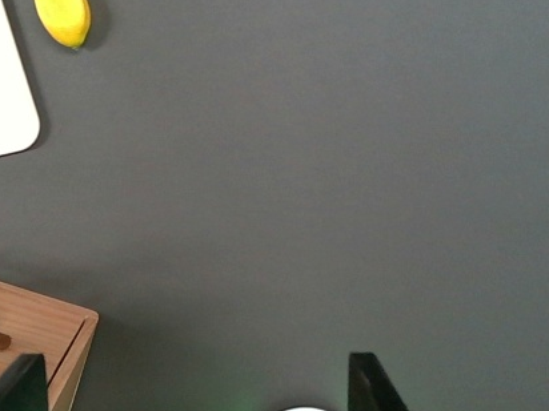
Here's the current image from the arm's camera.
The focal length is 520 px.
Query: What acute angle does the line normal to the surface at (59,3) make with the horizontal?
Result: 83 deg
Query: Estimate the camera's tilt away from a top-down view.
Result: 18 deg
